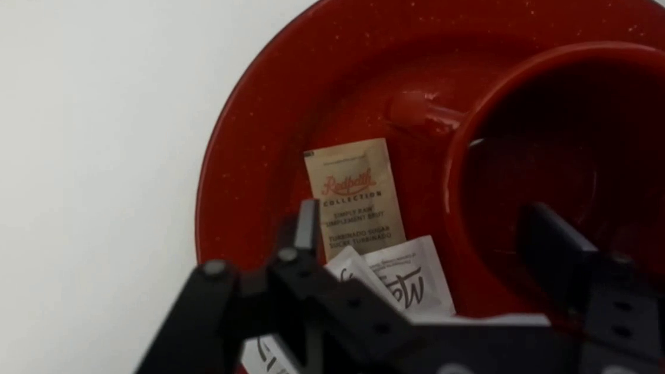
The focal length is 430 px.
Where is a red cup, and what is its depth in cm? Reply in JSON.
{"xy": [585, 137], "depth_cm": 20.6}
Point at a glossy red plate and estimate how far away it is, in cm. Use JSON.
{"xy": [432, 24], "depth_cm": 20.5}
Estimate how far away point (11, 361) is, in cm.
26.7
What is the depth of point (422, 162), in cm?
22.2
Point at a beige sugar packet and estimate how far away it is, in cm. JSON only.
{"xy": [349, 167], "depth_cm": 22.4}
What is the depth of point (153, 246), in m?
0.250
